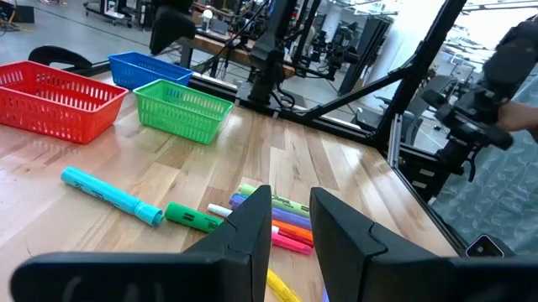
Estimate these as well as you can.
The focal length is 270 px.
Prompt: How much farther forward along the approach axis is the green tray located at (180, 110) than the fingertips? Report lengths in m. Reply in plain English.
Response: The approach-axis offset between the TCP and the green tray located at (180, 110) is 0.352 metres.

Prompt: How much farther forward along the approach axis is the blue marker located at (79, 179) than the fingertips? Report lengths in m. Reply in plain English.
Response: The approach-axis offset between the TCP and the blue marker located at (79, 179) is 0.173 metres.

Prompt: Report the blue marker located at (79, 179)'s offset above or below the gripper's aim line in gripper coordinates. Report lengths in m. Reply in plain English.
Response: For the arm to point straight at the blue marker located at (79, 179), its up/down shift in gripper coordinates is 0.073 metres down.

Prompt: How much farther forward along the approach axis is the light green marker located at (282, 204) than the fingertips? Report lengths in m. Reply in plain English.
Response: The approach-axis offset between the TCP and the light green marker located at (282, 204) is 0.230 metres.

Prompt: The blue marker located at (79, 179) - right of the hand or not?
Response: no

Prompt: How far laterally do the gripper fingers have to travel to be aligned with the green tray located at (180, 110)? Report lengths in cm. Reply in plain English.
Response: The horizontal offset in the image from the tool tip to the green tray located at (180, 110) is 16.2 centimetres left.

